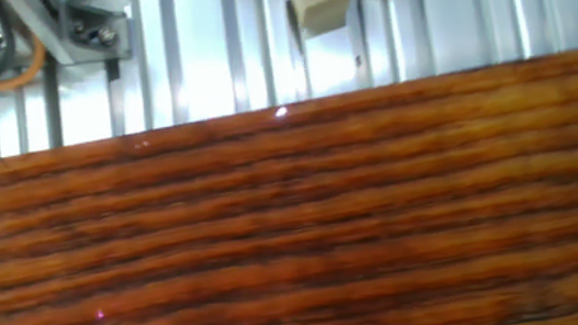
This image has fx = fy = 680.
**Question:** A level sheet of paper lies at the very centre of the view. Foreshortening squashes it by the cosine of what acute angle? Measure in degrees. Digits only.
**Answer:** 13

